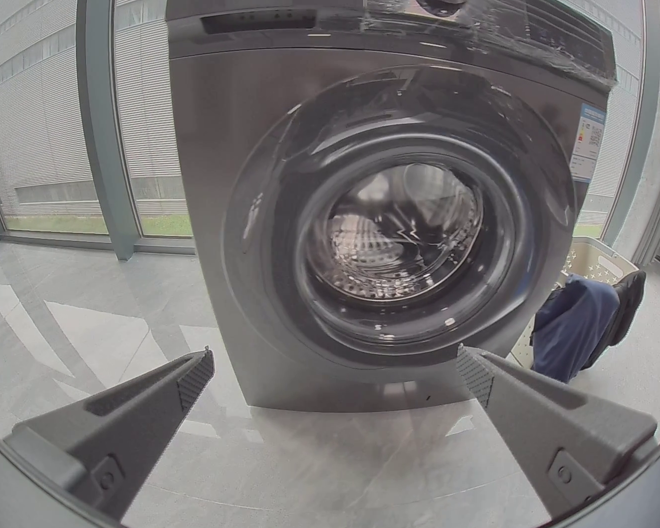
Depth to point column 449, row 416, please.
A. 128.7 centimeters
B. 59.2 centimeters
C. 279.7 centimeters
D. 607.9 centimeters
B
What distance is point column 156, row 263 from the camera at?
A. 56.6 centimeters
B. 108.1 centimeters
B
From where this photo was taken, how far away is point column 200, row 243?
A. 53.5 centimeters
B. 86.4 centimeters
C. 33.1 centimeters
C
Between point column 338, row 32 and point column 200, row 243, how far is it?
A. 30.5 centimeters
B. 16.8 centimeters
A
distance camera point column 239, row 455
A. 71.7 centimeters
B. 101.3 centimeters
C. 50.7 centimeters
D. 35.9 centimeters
C
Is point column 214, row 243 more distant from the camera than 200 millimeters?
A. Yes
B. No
A
